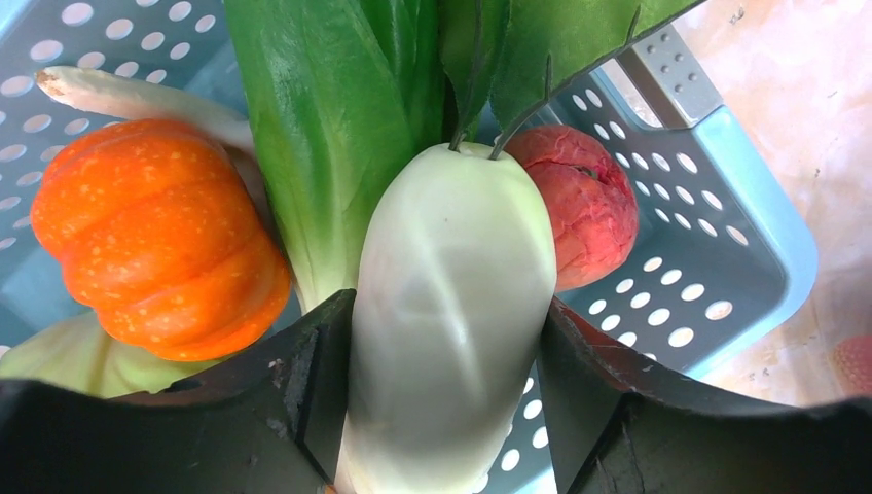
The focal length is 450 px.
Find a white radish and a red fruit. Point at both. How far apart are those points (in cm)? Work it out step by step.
White radish: at (459, 262), depth ≈ 10.3 cm
Red fruit: at (576, 174), depth ≈ 14.5 cm
Offset across the image ≈ 4.8 cm
Depth offset = 14.5 - 10.3 = 4.2 cm
Distance = √(offset across the image² + depth offset²) = √(4.8² + 4.2²) = 6.4 cm
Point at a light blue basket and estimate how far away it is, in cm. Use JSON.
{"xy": [725, 242], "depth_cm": 14.9}
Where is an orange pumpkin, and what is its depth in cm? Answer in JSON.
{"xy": [149, 231], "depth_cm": 11.8}
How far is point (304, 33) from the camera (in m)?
0.11
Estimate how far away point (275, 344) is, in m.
0.10
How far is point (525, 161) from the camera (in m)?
0.15
